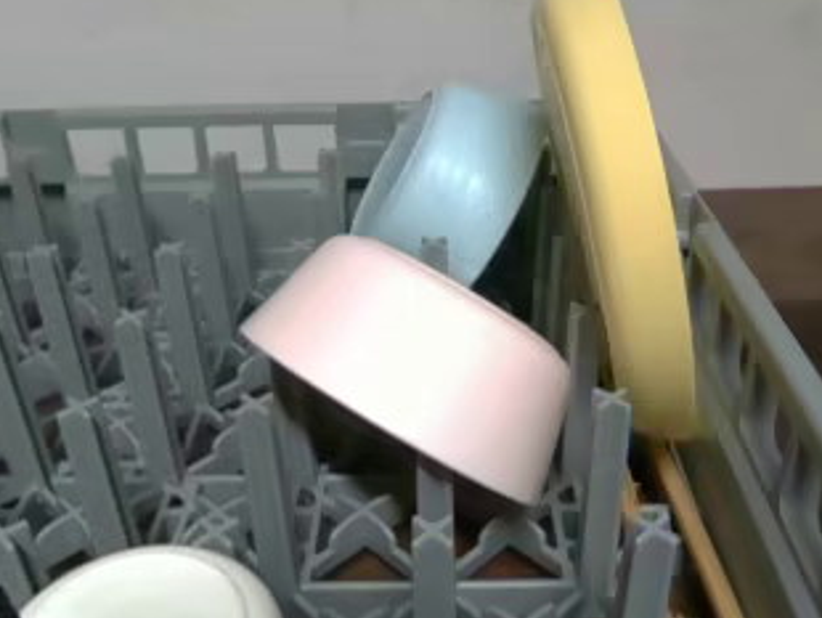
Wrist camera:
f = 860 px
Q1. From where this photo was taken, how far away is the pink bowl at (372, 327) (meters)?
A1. 0.256 m

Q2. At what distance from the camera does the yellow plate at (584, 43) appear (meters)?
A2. 0.259 m

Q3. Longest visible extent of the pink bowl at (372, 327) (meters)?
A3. 0.099 m

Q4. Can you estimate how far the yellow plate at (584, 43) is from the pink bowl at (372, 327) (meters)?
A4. 0.107 m

